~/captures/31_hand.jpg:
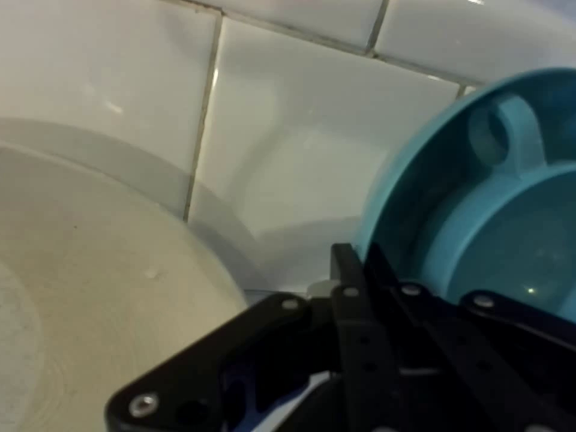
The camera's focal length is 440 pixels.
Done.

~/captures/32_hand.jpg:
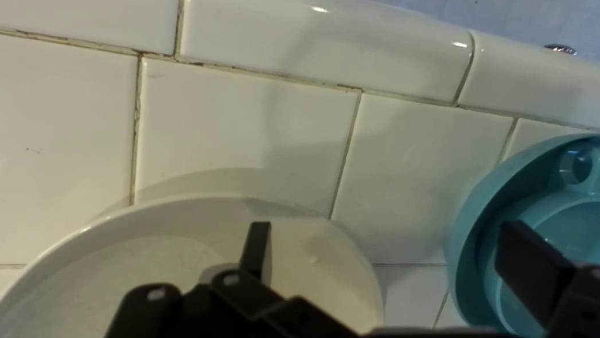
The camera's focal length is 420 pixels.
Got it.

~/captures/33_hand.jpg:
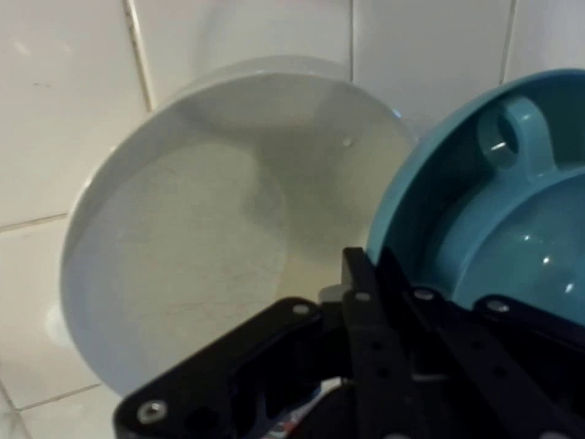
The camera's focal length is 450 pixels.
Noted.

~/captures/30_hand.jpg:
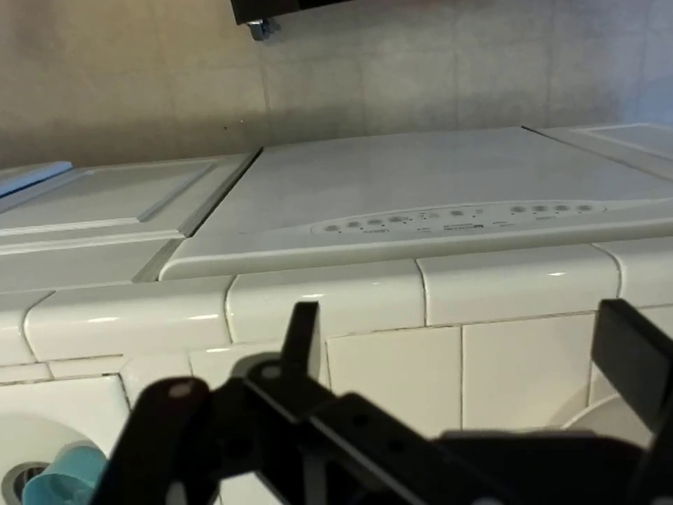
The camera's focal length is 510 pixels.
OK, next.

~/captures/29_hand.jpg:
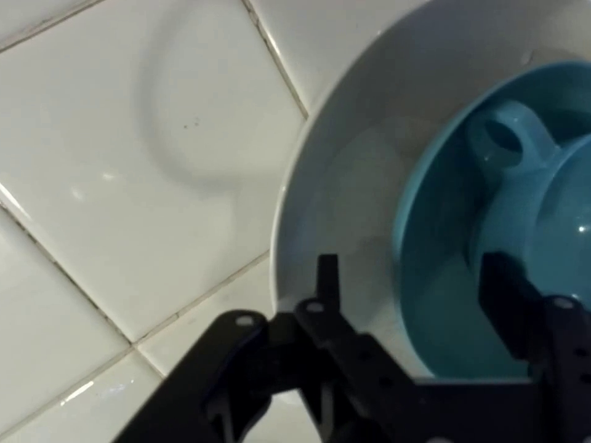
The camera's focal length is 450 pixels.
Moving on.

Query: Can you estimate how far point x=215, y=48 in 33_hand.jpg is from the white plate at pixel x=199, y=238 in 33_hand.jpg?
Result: 10.0cm
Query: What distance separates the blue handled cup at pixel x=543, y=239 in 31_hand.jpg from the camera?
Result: 19.5cm
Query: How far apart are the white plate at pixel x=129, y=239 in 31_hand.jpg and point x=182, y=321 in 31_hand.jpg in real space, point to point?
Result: 4.3cm
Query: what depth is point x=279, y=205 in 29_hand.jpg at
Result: 16.3cm
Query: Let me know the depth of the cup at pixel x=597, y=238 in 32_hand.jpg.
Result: 26.4cm
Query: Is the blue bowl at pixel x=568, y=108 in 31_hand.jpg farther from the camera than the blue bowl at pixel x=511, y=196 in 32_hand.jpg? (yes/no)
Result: no
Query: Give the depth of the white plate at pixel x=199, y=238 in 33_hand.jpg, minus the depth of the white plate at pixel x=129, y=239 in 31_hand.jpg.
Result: 9.0cm
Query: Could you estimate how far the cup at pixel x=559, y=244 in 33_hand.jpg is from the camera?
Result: 19.5cm
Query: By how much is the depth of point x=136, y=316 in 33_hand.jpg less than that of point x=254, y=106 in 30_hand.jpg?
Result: 91.3cm
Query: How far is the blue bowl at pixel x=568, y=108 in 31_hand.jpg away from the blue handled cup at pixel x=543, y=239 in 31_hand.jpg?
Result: 5.6cm
